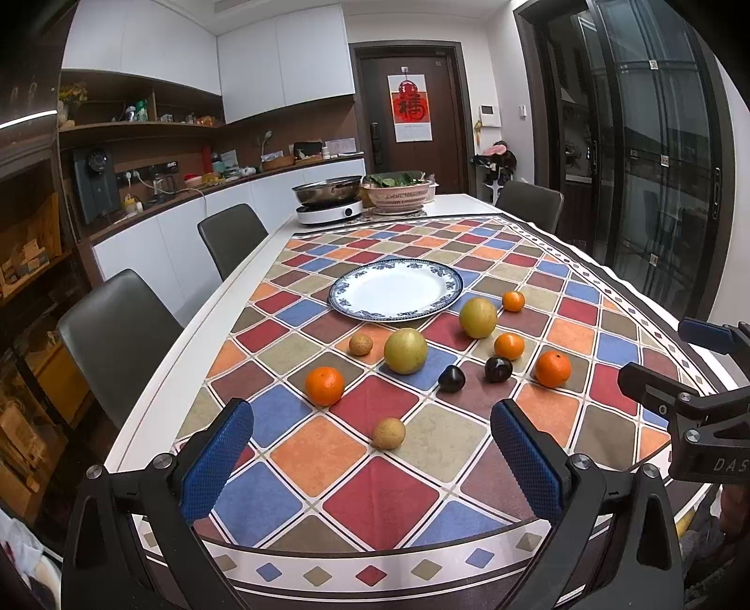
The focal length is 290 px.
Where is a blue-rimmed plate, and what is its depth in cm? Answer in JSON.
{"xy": [396, 290], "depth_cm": 47.7}
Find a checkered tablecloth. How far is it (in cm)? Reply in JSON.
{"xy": [375, 498], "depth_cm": 19.5}
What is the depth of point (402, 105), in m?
2.03
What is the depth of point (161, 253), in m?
0.94
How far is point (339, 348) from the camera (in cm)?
36.5
